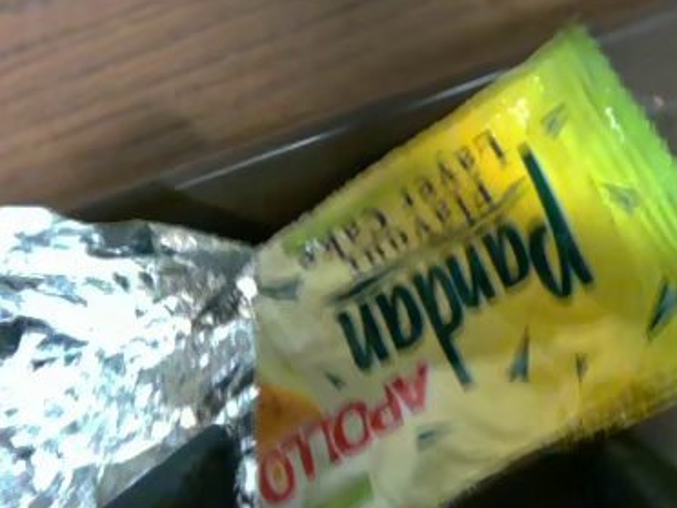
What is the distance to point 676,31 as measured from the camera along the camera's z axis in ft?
0.343

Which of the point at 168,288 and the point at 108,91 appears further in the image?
the point at 108,91

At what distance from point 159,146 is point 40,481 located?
6.5 centimetres

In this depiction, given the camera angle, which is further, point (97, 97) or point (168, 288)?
point (97, 97)

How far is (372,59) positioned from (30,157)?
7.6 centimetres

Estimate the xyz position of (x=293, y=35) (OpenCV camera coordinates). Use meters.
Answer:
(-0.009, -0.046, 0.126)

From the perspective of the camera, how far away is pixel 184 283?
96 mm

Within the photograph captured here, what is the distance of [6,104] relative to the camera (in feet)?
0.455

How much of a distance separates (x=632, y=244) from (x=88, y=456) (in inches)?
3.49

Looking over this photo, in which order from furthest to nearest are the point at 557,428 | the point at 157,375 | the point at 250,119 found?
the point at 250,119 → the point at 157,375 → the point at 557,428

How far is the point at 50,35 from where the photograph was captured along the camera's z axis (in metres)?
0.140

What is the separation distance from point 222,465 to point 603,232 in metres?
0.064

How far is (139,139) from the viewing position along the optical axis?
0.129 metres

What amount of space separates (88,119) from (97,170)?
0.012 metres

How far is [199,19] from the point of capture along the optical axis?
0.132 meters

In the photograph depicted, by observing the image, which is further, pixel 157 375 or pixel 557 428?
pixel 157 375

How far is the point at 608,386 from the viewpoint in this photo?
76 millimetres

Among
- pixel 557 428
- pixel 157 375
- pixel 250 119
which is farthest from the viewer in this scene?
pixel 250 119

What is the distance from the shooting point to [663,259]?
7.7 centimetres

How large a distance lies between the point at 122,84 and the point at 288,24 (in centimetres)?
3.8

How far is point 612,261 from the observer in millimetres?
78

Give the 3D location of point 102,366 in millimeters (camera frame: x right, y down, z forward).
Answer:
(-37, 18, 98)

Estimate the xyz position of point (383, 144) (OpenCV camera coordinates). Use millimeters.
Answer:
(8, -20, 106)
